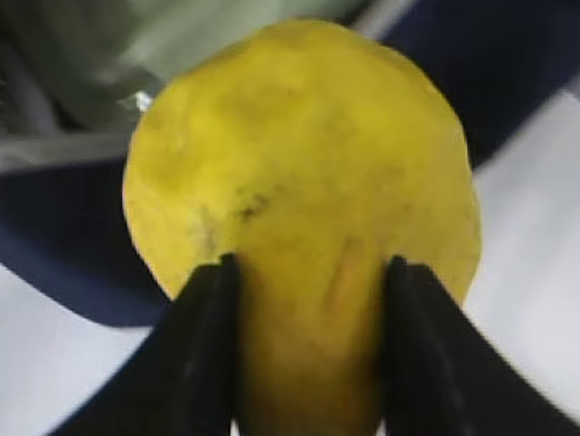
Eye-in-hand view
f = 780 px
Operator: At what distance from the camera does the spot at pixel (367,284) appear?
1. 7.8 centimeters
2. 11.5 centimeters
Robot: 2. 11.5 centimeters
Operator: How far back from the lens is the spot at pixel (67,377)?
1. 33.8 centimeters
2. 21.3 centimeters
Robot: 1. 33.8 centimeters
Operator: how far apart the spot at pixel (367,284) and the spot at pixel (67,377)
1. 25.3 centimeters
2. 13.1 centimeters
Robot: 1. 25.3 centimeters
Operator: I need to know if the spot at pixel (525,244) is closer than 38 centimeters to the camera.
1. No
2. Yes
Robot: 2. Yes
